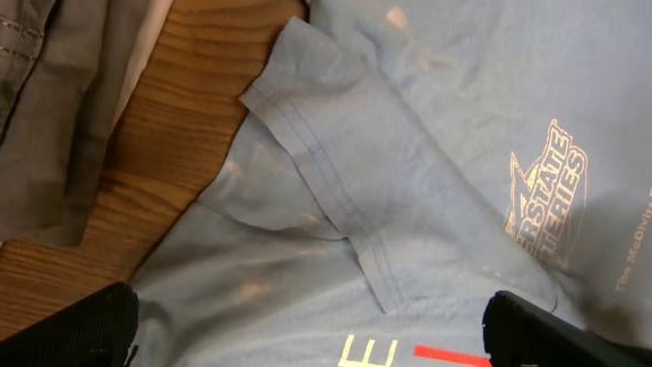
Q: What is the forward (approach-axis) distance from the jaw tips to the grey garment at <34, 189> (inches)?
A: 1.7 in
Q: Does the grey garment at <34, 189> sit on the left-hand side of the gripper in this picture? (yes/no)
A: yes
